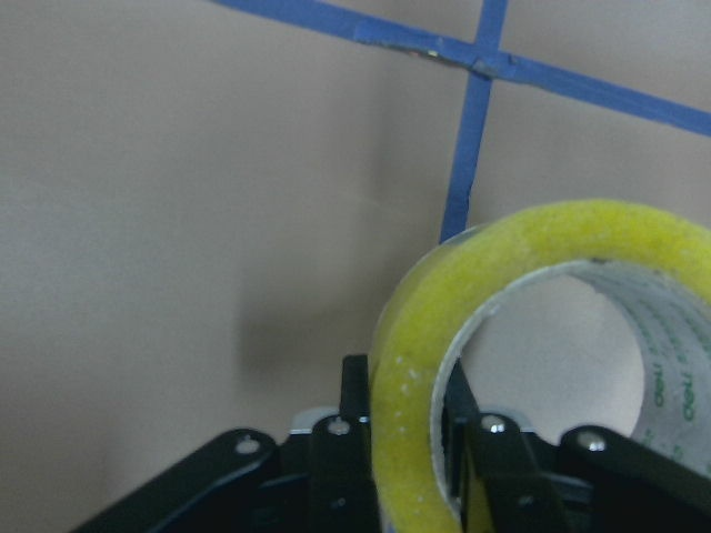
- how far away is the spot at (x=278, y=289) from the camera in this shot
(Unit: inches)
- 7.9 inches
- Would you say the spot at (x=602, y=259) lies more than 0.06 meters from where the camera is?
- yes
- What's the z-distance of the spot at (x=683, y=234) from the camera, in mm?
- 131 millimeters
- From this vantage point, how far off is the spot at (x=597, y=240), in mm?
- 130 millimeters
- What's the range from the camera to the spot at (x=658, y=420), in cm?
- 18.0 centimeters
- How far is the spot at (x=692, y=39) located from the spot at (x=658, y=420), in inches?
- 6.4 inches
